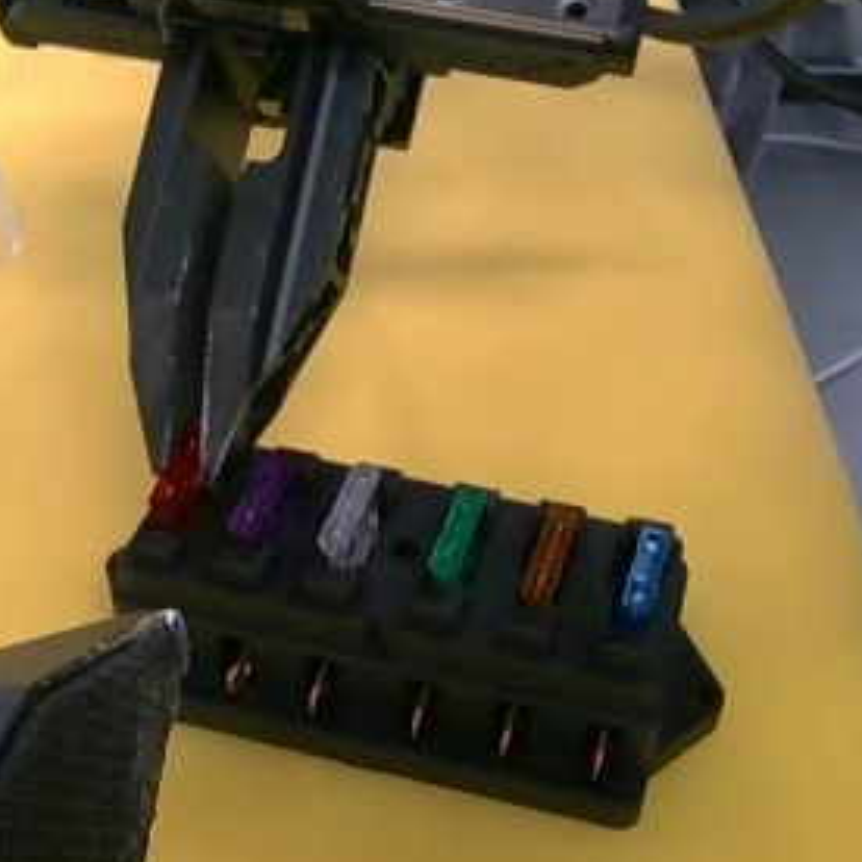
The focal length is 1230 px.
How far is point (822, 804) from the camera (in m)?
0.212
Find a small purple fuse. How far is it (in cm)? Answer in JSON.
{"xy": [260, 510], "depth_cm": 20.0}
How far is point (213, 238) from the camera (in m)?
0.201
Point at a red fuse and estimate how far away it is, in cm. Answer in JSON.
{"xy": [170, 501], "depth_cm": 20.1}
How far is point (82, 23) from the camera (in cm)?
21.9
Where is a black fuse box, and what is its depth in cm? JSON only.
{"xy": [379, 666], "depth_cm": 19.2}
